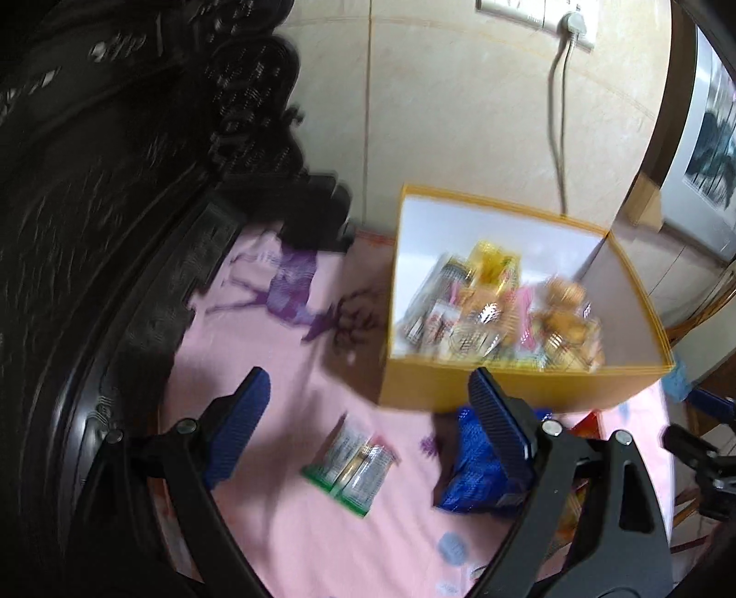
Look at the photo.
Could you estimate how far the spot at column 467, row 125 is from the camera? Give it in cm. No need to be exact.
about 32 cm
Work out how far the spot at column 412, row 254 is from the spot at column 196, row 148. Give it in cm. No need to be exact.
about 33 cm
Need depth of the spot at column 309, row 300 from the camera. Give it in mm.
about 355 mm
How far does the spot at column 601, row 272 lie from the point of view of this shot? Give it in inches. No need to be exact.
about 12 in
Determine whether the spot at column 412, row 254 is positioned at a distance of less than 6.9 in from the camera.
no
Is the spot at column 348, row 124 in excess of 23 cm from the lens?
yes
